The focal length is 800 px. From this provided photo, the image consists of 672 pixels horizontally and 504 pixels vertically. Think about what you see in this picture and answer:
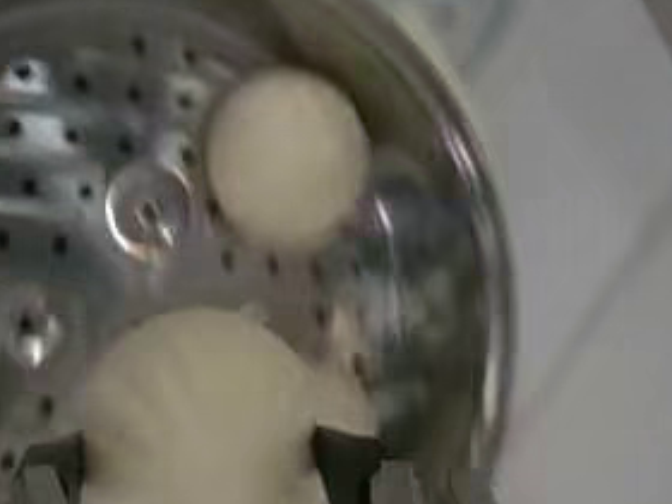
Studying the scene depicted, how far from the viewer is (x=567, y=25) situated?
2.308ft

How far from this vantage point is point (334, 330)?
1.288ft

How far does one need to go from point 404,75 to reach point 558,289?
393mm

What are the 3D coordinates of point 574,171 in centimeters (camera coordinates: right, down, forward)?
(19.0, -6.5, 70.5)

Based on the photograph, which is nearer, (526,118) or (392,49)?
(392,49)

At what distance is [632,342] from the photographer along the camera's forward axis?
0.693 meters

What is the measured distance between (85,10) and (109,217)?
88mm

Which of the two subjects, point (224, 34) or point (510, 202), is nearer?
point (224, 34)

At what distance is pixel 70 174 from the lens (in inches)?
12.68

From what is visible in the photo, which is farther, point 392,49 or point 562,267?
point 562,267

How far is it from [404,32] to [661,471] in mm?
391

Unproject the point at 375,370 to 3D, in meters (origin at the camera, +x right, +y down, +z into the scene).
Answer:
(0.017, 0.057, 0.393)

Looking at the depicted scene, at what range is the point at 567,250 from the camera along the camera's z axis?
0.698 metres

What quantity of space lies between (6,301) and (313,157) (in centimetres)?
14.3

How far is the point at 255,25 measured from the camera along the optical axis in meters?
0.354

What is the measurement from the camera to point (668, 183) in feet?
2.519

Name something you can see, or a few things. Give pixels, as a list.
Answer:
- baozi (198, 416)

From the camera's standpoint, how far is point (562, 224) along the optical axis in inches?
27.39
